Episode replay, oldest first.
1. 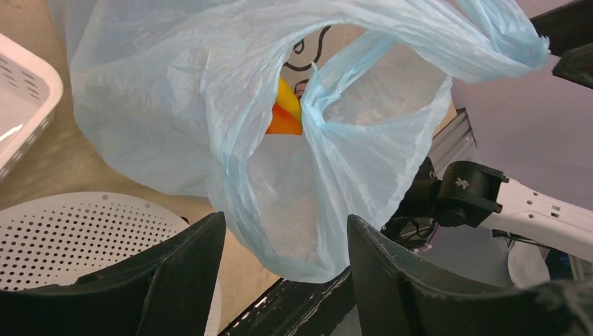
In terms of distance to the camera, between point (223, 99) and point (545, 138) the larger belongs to point (545, 138).
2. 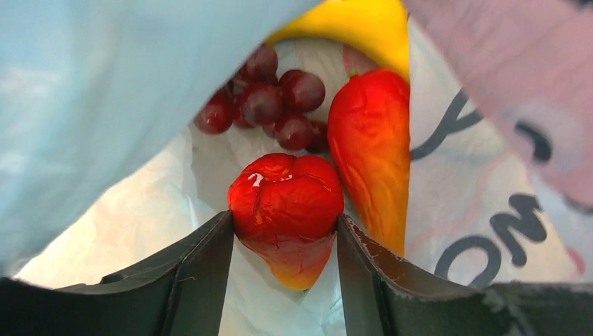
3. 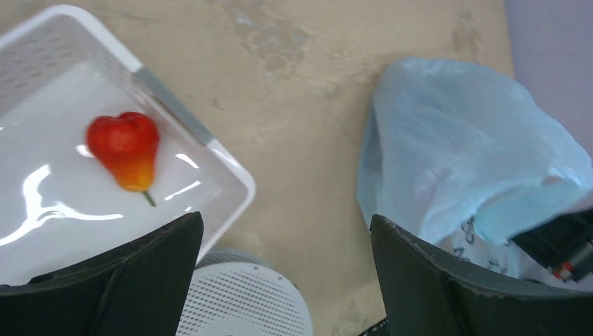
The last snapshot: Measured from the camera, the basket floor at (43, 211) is twenty-seven centimetres away.
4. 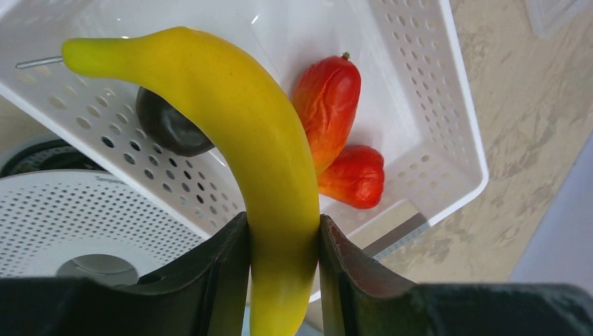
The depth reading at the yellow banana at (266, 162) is eleven centimetres.
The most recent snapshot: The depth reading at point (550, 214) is forty-nine centimetres.
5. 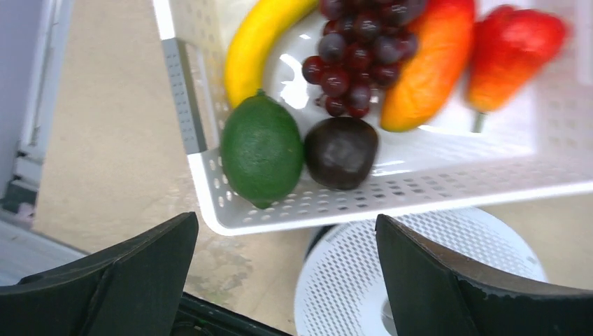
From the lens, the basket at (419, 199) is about twenty-one centimetres away.
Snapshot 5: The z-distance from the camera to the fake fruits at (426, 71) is twenty-two centimetres.
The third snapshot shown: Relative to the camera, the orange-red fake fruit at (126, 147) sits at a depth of twenty-six centimetres.
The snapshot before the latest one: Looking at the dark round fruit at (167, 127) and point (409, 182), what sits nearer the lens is the dark round fruit at (167, 127).
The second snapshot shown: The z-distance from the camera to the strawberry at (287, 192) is thirteen centimetres.
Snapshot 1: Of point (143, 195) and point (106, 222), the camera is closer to point (106, 222).
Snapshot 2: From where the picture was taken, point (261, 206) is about thirteen centimetres away.
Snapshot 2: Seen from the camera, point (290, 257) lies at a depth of fourteen centimetres.
